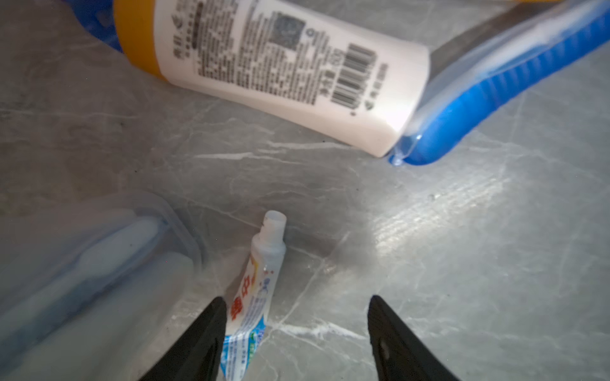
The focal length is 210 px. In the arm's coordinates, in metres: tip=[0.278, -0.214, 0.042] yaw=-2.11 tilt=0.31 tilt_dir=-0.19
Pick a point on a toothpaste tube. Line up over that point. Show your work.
Toothpaste tube: at (248, 311)
Where the gripper would land: (303, 272)
Error right in the picture ≈ -0.027 m
Error up in the picture ≈ -0.011 m
Picture right, in the arm's axes = (cos(yaw), sin(yaw)) = (cos(-2.11), sin(-2.11)) = (-0.513, -0.858)
Picture up, in the arm's axes = (-sin(yaw), cos(yaw)) = (0.858, -0.513)
Move = error right × picture right + error up × picture up = -0.027 × (-0.513, -0.858) + (-0.011) × (0.858, -0.513) = (0.004, 0.029) m
Target = tip + move = (0.278, -0.214) + (0.004, 0.029) = (0.282, -0.185) m
Length of the move = √(0.004² + 0.029²) = 0.029 m
Lined up to begin with (within 0.02 m)? 0.029 ≥ 0.02, so no
